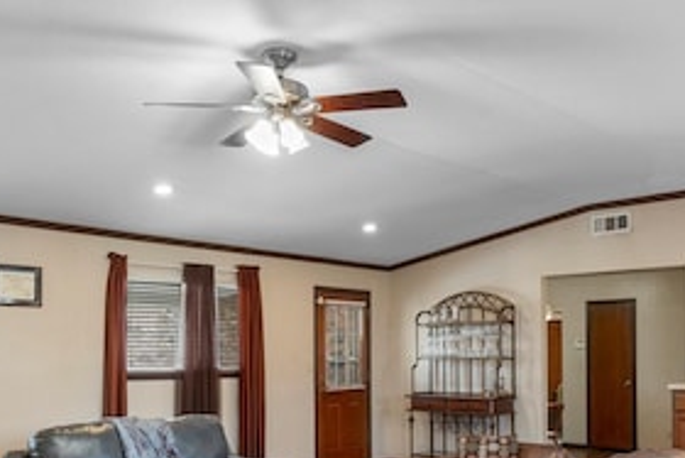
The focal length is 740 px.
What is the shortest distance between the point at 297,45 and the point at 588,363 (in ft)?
24.9

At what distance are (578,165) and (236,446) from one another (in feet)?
13.5

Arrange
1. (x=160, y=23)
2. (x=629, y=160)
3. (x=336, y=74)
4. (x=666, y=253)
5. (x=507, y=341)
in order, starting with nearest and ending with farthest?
(x=160, y=23), (x=336, y=74), (x=629, y=160), (x=666, y=253), (x=507, y=341)

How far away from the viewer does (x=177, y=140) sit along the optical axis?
467cm

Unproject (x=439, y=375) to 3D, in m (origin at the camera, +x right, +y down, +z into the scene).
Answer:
(1.11, 1.69, 8.19)

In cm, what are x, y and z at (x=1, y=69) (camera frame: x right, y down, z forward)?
(-155, -70, 356)

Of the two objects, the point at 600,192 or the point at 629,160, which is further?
the point at 600,192

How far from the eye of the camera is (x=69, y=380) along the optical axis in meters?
6.01

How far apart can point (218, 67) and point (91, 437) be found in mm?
2337

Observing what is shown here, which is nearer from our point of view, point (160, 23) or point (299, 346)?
point (160, 23)

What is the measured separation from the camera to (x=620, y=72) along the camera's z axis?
3579mm

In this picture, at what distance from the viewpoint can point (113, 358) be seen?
6.19 metres

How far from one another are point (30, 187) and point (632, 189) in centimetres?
475

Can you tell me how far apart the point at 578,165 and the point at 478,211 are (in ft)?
5.23

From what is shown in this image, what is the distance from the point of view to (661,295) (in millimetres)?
9069

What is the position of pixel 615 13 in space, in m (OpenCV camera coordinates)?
(1.05, -0.80, 2.95)

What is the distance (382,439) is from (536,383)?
218cm

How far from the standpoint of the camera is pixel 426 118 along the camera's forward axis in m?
4.50

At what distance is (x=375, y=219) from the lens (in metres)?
6.90

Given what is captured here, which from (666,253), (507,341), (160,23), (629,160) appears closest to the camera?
(160,23)

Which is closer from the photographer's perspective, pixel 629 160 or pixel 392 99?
pixel 392 99

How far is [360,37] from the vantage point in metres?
3.33

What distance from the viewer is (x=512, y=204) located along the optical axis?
6799 mm
